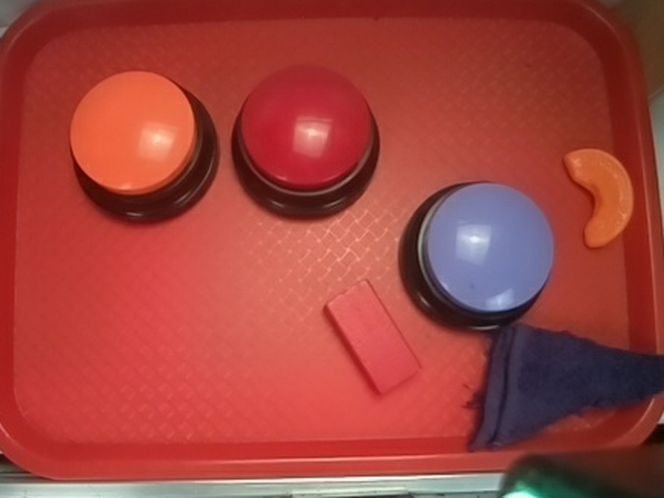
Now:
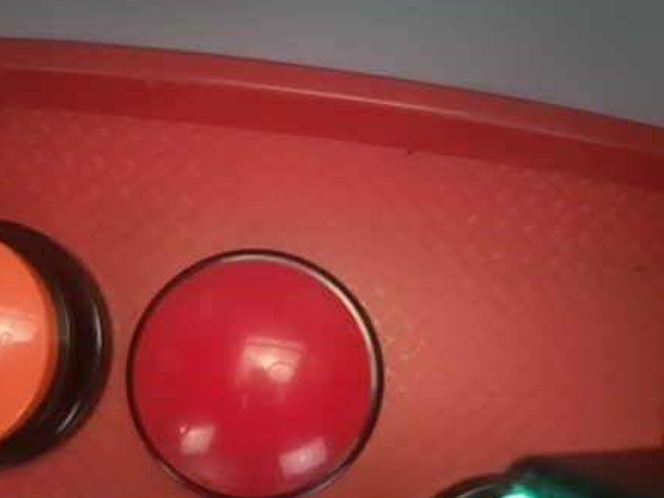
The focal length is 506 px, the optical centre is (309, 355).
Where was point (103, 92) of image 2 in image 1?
[195, 8]
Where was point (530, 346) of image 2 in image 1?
[466, 115]
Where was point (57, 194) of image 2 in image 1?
[175, 68]
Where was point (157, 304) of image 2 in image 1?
[249, 96]
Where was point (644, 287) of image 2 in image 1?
[533, 75]
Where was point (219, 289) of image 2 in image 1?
[281, 81]
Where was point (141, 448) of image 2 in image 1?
[242, 200]
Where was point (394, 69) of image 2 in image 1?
out of view
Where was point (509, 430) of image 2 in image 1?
[461, 165]
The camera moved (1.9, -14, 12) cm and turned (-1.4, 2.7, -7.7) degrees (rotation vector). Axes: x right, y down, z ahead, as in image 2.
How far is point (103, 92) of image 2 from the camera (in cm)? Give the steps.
Match in image 1: (195, 8)
Lens distortion: too large to triangulate
Depth by eye: about 17.8 cm
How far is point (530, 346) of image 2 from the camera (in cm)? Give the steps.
Match in image 1: (466, 115)
Lens distortion: small
Corrected for the turn = (466, 115) rotated by (1.4, -2.7, 7.7) degrees = (473, 125)
Disparity in y = 125 - 346 = -221 px
Pixels from centre = 125 - 355 = -230 px
Depth = (focal length * move down - pixels from centre * move ahead) / disparity = (506 * (-14) - (-230) * 12) / (-221) = (-7084 - (-2760)) / (-221) = -4324 / (-221) = 19.6 cm
